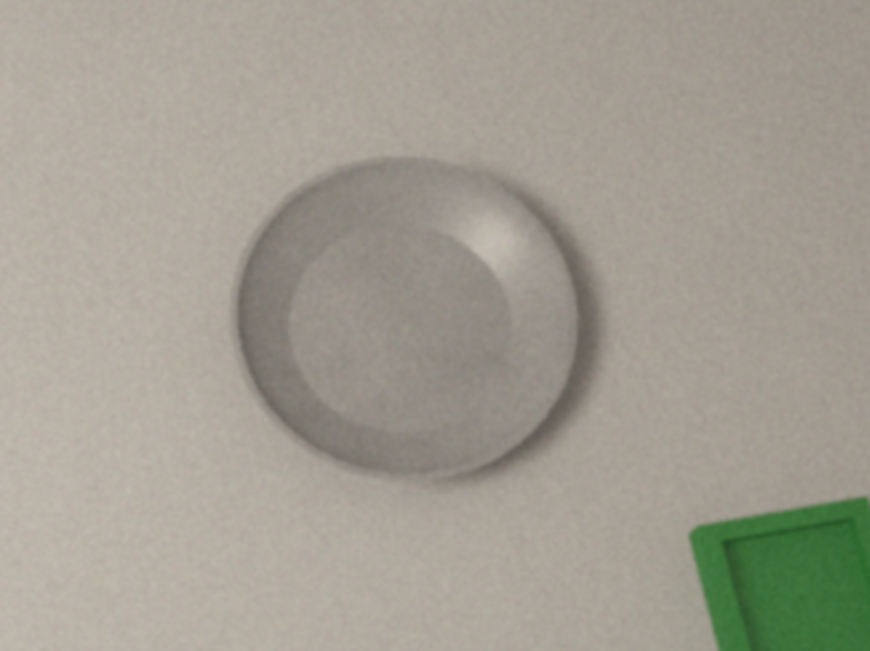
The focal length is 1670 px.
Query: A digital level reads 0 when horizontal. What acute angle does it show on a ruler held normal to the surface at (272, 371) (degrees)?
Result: 56
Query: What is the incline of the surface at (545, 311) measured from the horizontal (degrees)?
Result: 34
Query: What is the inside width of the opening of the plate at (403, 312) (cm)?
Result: 13.9
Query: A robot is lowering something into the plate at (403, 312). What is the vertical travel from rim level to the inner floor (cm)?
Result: 1.5
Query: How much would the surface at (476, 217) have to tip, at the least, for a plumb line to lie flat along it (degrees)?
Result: 58
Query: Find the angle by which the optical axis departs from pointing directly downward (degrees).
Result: 21
